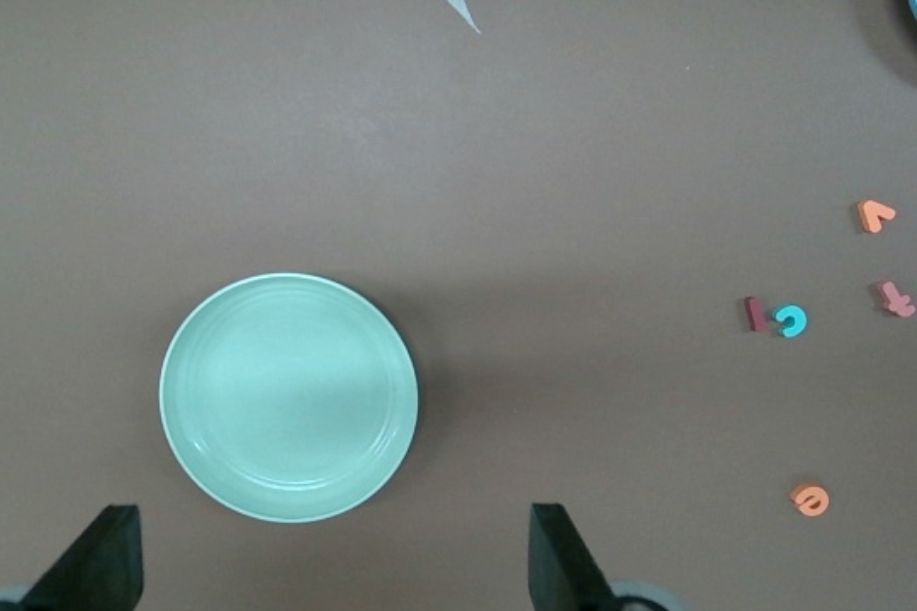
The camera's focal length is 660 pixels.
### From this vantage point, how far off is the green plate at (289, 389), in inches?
20.5 inches

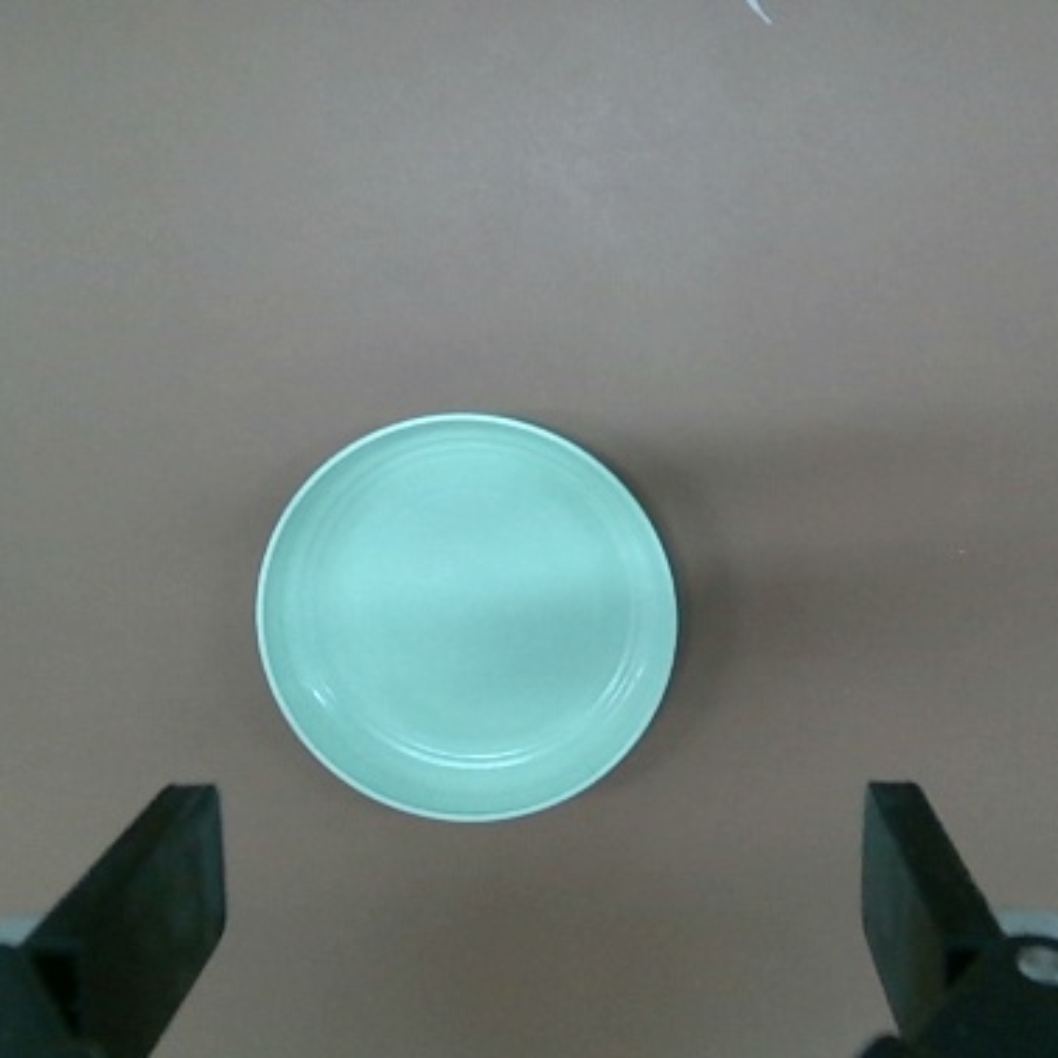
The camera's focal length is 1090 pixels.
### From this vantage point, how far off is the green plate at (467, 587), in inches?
20.8 inches

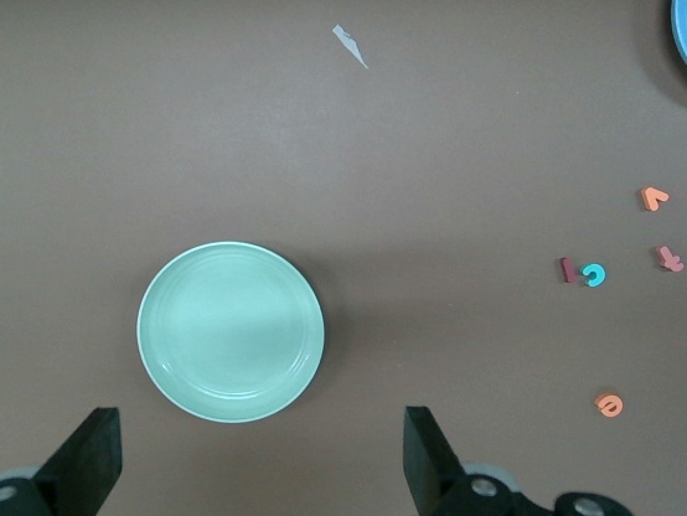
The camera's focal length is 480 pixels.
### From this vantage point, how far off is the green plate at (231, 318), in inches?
20.6 inches

